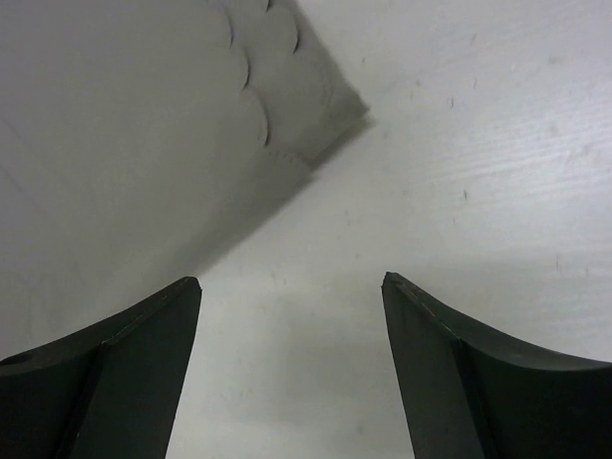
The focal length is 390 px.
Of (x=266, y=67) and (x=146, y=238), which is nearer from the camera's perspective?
(x=266, y=67)

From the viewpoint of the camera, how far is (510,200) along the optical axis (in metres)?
0.170

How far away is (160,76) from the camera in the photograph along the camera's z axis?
0.250 metres

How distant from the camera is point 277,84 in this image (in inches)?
8.36

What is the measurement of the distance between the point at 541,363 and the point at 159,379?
0.093 m

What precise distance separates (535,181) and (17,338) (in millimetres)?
388

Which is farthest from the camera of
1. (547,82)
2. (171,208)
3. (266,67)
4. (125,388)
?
(171,208)

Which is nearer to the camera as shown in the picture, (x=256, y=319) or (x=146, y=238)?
(x=256, y=319)

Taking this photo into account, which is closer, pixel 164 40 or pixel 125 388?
pixel 125 388

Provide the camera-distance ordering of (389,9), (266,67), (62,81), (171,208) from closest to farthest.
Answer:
(389,9) → (266,67) → (171,208) → (62,81)

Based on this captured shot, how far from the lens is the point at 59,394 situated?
0.065 m

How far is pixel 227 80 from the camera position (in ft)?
0.745

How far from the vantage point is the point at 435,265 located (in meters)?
0.179

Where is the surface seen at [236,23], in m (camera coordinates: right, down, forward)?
(-0.040, -0.118, 0.223)

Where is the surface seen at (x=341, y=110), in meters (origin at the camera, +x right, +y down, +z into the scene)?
(0.018, -0.059, 0.195)

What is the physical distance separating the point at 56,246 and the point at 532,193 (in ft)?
1.034

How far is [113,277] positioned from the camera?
0.881 feet

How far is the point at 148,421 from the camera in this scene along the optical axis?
0.100 meters

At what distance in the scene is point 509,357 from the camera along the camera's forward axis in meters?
0.069

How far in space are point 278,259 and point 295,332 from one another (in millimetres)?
41

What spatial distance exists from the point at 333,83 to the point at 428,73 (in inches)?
1.78

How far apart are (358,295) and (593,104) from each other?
129 millimetres

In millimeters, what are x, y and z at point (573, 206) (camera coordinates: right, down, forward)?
(110, -9, 160)
